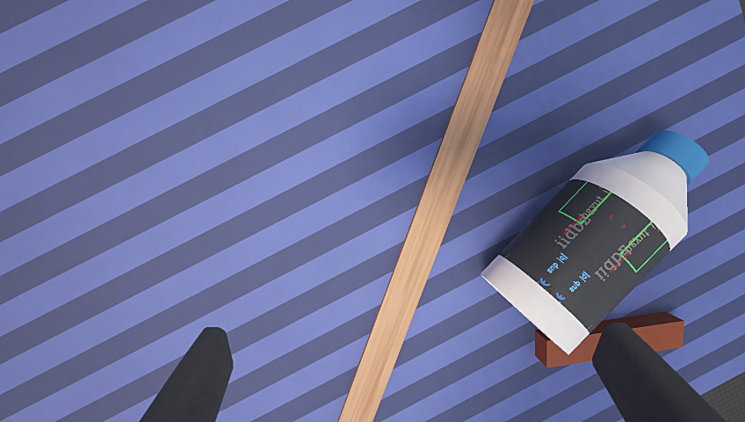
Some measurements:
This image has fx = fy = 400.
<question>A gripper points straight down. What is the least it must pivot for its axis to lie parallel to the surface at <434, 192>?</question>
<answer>90 deg</answer>
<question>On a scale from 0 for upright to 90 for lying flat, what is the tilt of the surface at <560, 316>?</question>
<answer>81 deg</answer>
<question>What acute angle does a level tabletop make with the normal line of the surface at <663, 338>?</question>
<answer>90 deg</answer>
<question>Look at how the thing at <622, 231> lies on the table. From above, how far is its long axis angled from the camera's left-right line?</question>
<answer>47 deg</answer>
